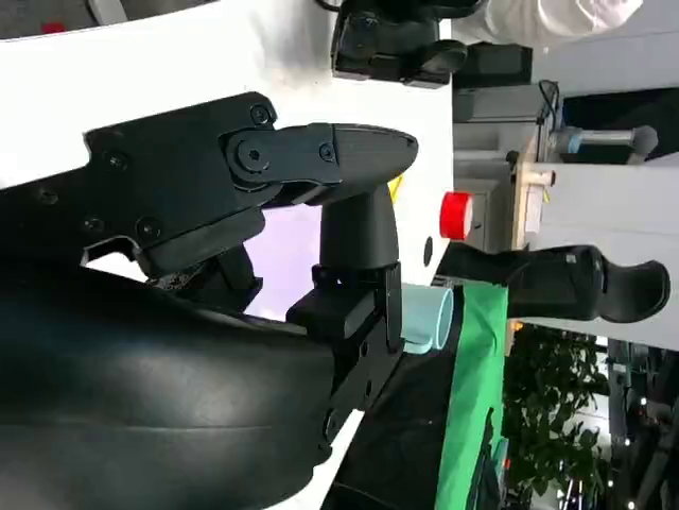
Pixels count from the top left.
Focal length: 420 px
Prompt: Could you work out the distance between the point at x=551, y=355 and the point at x=327, y=106? Report lengths in millimeters. Digits only.
Response: 5046

Prompt: Could you work out the distance between the point at x=424, y=394 and the point at x=24, y=139? Report lengths in millimeters. Digits only.
Response: 981

Prompt: Could you work out the distance between the point at x=570, y=494 and the point at x=544, y=409? Report lengths in millimeters. Digits only.
Response: 860

